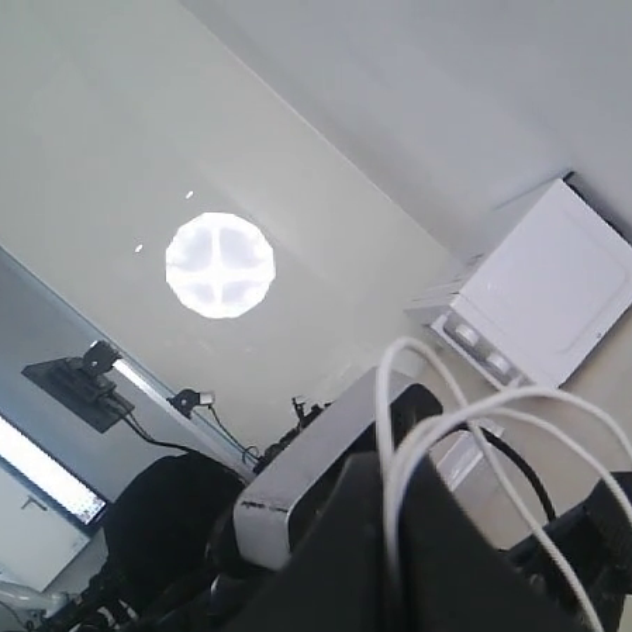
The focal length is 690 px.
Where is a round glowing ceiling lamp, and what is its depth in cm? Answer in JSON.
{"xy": [221, 270], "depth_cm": 218.2}
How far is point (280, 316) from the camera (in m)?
2.21
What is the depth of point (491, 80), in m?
1.23
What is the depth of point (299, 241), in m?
2.20
